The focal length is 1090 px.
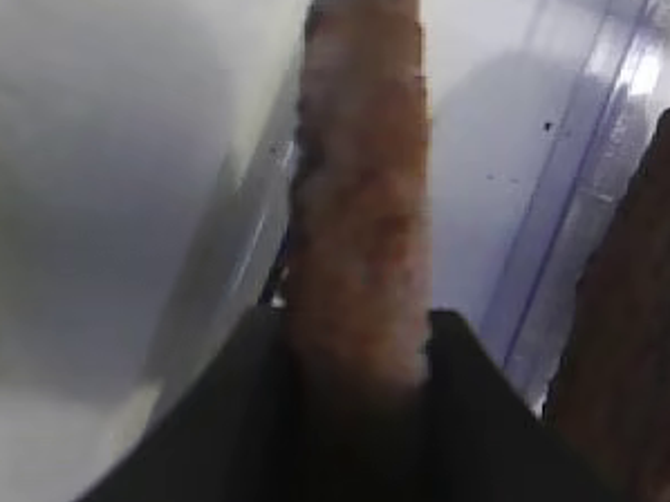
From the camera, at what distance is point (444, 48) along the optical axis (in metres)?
0.24

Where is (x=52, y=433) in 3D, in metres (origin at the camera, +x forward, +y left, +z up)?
(0.255, 0.064, -0.041)

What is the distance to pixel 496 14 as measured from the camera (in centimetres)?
24.2

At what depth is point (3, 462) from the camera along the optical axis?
0.841 ft

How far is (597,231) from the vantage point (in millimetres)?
248

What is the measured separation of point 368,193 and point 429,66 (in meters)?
0.15

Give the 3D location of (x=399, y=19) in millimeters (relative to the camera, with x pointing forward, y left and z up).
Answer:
(111, -7, 24)

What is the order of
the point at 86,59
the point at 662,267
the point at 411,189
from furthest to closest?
the point at 86,59
the point at 662,267
the point at 411,189

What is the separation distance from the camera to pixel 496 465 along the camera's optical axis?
0.286 feet

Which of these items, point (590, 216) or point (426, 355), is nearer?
point (426, 355)

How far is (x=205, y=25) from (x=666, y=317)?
0.12m

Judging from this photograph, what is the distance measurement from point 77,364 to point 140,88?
0.06 metres

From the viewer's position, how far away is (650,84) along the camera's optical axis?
0.24 m

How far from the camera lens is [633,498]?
0.17 m

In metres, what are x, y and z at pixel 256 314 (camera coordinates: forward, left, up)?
(0.117, 0.008, -0.007)

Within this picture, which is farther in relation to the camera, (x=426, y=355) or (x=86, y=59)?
(x=86, y=59)

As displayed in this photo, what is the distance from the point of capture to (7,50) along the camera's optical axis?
243 mm

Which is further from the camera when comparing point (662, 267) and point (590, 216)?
point (590, 216)

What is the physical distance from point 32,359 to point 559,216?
12.3 centimetres

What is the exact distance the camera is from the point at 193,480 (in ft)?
0.27

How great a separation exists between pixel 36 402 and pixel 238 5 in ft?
0.33

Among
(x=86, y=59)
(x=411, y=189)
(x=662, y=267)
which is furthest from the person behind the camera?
(x=86, y=59)

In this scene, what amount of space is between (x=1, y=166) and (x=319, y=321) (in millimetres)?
163
